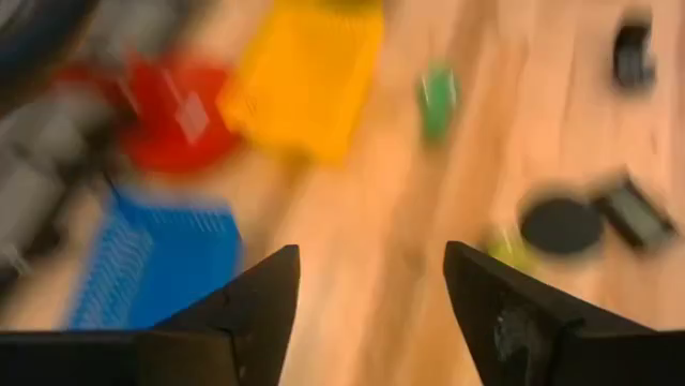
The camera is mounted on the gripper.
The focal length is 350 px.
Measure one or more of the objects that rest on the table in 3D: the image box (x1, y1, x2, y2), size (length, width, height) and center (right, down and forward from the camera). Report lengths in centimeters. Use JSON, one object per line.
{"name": "small black object", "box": [613, 15, 655, 90], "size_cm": [7.1, 3.6, 2.2], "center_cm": [27.4, -13.3, 32.9]}

